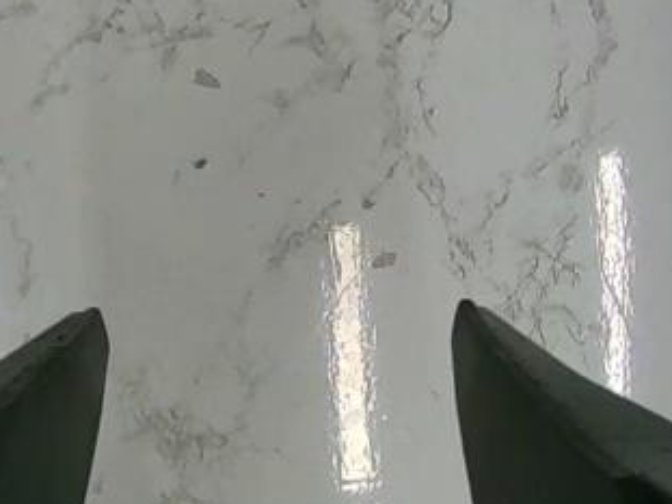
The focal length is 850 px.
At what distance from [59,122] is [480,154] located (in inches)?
6.89

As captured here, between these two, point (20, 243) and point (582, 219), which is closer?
point (20, 243)

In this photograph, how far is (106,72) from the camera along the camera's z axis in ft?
1.053

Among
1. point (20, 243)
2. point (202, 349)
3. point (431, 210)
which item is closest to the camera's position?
point (20, 243)

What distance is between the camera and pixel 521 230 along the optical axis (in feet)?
1.230

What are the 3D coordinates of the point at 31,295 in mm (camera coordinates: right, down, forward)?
(-117, 16, 318)

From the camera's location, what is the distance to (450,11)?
1.180 ft

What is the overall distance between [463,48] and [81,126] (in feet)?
0.533

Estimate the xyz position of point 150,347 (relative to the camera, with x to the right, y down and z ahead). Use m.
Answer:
(-0.073, 0.037, 0.332)

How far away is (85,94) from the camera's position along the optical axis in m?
0.319

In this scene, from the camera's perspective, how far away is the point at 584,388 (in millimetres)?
107

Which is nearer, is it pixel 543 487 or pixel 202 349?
pixel 543 487

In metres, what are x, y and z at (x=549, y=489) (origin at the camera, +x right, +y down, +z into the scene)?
(0.024, 0.027, 0.098)

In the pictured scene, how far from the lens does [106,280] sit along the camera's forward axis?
1.069 ft

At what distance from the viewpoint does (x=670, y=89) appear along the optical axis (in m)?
0.392

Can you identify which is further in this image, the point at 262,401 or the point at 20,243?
the point at 262,401

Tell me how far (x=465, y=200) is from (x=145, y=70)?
5.68 inches

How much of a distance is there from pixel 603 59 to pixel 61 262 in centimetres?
24.9

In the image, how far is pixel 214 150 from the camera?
0.335 metres

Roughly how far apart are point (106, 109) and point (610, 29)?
0.223 meters

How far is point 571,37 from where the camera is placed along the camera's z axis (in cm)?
37.6

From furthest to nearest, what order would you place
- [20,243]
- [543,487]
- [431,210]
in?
[431,210] > [20,243] > [543,487]

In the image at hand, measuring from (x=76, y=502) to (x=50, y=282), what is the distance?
0.209 metres
